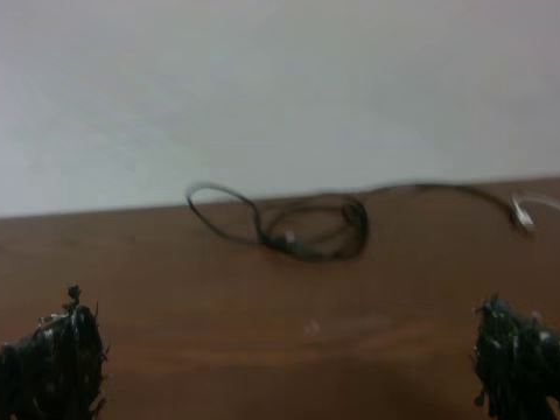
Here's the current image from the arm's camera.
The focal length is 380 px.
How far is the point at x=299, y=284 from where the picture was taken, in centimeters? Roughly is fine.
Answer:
around 42cm
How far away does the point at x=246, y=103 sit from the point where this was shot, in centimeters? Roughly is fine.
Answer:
around 57cm
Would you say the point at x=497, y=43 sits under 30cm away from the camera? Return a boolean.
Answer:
false
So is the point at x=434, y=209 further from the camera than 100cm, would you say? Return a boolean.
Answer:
false
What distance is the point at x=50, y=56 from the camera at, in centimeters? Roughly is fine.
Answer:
around 54cm
